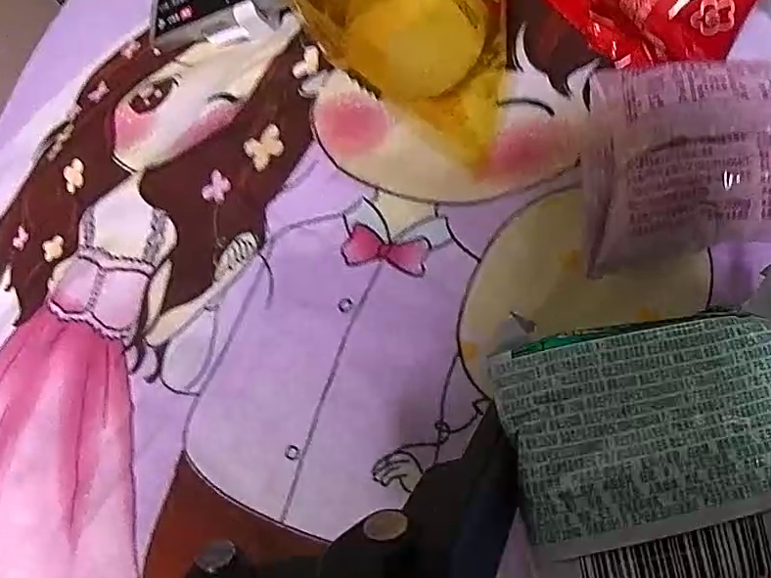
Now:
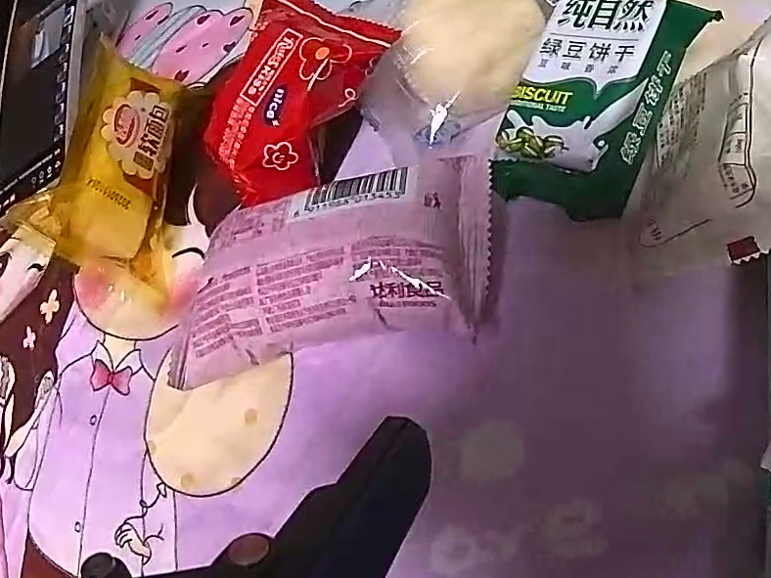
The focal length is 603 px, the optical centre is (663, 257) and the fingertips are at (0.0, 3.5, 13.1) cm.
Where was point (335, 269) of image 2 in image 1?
out of view
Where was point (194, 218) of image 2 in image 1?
[527, 65]
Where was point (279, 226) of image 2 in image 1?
out of view
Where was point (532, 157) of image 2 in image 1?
out of view
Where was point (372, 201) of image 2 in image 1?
out of view
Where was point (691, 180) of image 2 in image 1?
out of view
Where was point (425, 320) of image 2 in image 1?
out of view
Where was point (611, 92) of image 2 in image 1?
out of view
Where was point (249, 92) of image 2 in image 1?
out of view
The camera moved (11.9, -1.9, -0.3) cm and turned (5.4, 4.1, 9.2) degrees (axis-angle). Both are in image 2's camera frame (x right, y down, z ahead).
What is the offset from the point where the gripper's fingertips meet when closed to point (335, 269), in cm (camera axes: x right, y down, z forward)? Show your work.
Match in image 1: out of view, so can't triangulate
Depth ≈ 14.0 cm
Right of the camera ≈ -8.5 cm
Down from the camera ≈ 0.3 cm
Offset = (right, down, depth) - fingertips = (-8.5, 0.3, 14.0) - (0.0, 3.5, 13.1) = (-8.5, -3.2, 0.9) cm
Would closing now pinch that exact spot? no
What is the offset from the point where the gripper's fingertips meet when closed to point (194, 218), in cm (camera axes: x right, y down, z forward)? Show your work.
Match in image 1: (527, 65)
Lens distortion: too large to triangulate
Depth ≈ 17.9 cm
Right of the camera ≈ -18.0 cm
Down from the camera ≈ -1.5 cm
Offset = (right, down, depth) - fingertips = (-18.0, -1.5, 17.9) - (0.0, 3.5, 13.1) = (-18.0, -5.0, 4.8) cm
Would closing now pinch that exact spot? no
